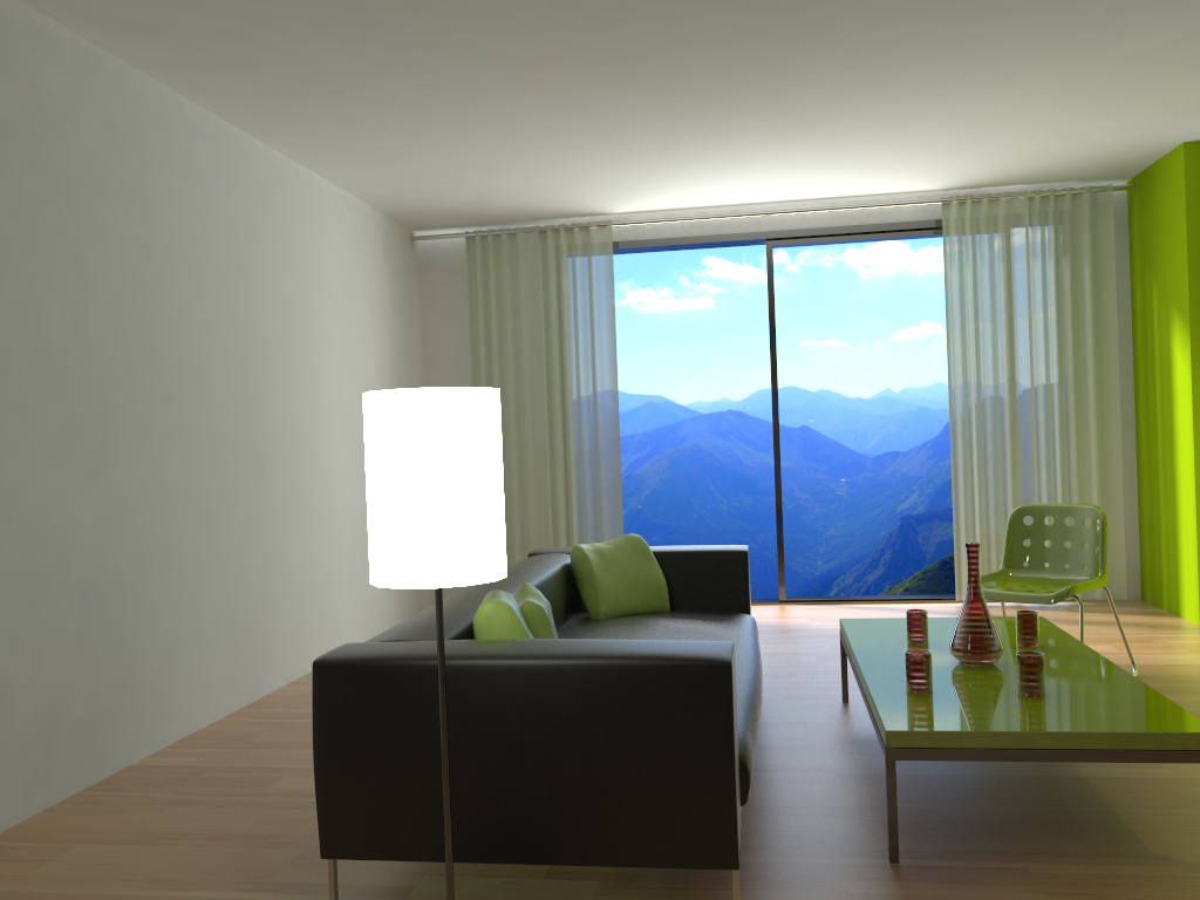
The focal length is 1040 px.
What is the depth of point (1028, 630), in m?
3.64
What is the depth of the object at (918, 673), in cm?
309.0
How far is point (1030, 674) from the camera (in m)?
2.97
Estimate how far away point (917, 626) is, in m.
3.76
